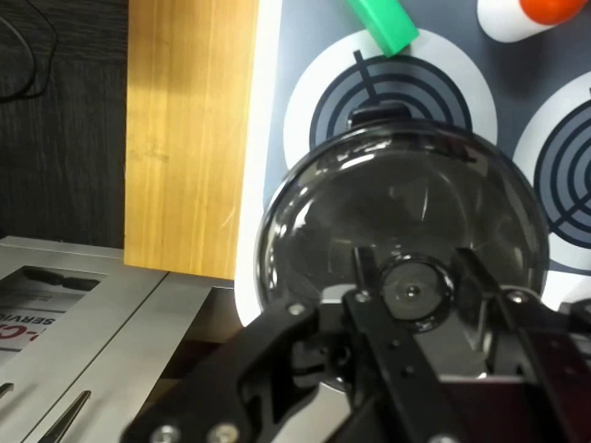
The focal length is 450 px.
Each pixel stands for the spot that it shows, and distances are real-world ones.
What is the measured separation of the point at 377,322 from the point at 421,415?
0.036 metres

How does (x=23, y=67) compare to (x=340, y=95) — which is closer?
(x=340, y=95)

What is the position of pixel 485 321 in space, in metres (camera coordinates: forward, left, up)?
(0.132, -0.057, -0.030)

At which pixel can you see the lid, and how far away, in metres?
(414,191), 0.175 metres

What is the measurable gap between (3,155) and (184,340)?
68.7 cm

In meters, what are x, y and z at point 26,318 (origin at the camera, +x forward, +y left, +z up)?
(1.015, 0.568, -0.207)

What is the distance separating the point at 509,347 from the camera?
0.108 metres

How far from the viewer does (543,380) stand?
8.3cm

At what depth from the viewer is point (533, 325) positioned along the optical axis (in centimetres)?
10.4

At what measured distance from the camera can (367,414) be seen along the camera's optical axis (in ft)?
0.281

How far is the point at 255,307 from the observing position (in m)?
0.272

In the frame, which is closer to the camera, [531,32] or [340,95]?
[531,32]

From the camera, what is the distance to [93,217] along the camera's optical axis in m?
1.181

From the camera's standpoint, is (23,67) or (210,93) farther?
(23,67)

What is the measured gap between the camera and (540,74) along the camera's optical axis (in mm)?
233

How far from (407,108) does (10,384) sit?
66.7 cm

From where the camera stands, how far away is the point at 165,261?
0.839 meters

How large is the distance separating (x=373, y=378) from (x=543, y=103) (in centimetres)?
21.3
